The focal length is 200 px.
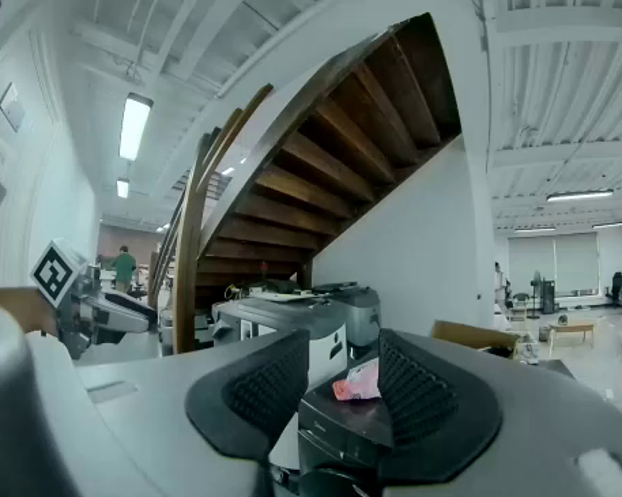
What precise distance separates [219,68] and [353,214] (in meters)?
1.699

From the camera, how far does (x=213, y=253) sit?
5.569 feet

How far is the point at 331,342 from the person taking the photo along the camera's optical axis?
96.8cm

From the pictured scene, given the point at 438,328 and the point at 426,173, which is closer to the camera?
the point at 438,328

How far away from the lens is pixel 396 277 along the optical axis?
1.762 metres

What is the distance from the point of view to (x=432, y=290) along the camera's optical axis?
1557 mm

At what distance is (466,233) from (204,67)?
2.405 meters

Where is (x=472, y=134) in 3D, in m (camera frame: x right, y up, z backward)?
(1.265, 0.910, -1.173)

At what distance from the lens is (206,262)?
5.994 feet

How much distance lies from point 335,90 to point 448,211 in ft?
4.326

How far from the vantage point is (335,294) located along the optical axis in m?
1.536

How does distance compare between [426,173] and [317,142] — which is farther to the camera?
[426,173]

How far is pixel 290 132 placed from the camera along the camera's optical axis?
0.992 meters

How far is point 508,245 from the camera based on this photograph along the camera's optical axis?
3.842 meters

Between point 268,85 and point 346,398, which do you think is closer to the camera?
point 346,398

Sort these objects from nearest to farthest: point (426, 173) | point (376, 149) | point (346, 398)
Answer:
point (346, 398)
point (376, 149)
point (426, 173)

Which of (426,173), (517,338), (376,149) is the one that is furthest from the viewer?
(426,173)

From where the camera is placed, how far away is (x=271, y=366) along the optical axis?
3.10 inches

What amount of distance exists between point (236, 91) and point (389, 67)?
3.206 ft

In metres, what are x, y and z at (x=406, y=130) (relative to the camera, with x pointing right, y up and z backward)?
(0.728, 0.935, -1.344)

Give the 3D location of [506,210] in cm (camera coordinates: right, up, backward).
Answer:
(405.0, 74.3, -306.6)

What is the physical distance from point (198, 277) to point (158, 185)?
2.261 m

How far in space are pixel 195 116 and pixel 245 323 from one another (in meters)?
1.957
